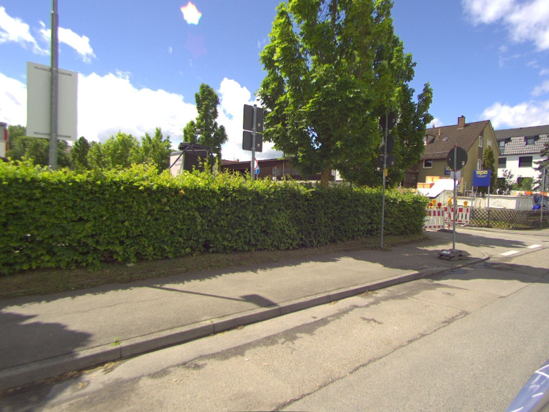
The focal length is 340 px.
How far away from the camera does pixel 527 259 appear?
30.8 feet

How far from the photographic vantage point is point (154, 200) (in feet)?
20.1

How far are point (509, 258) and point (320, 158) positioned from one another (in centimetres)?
598

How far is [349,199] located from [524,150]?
49516 millimetres

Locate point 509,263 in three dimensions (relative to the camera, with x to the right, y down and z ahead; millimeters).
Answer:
(5942, 1411, 8668)

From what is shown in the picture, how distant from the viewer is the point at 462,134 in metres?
40.1

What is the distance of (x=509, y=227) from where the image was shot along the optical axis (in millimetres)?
19218

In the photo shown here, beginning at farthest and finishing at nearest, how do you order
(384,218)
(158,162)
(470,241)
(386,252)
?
(470,241) > (384,218) > (386,252) > (158,162)

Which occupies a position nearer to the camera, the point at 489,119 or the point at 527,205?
the point at 527,205

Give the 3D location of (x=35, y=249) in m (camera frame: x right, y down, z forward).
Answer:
(-3.61, 0.62, 5.14)

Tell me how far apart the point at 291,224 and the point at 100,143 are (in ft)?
157

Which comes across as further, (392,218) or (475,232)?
(475,232)

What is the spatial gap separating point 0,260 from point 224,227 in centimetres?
373

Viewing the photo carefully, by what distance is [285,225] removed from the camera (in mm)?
8258

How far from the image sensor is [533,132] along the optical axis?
47.0m

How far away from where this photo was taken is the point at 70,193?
5.29 meters

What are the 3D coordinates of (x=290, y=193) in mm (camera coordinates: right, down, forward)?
(381, -292, 8216)

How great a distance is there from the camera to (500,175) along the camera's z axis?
40.9 metres

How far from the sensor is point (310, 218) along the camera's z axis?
884 centimetres

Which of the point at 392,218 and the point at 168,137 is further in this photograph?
the point at 168,137

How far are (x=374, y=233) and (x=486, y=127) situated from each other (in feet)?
123

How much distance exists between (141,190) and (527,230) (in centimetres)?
2032

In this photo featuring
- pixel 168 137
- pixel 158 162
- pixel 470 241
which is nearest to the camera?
pixel 158 162
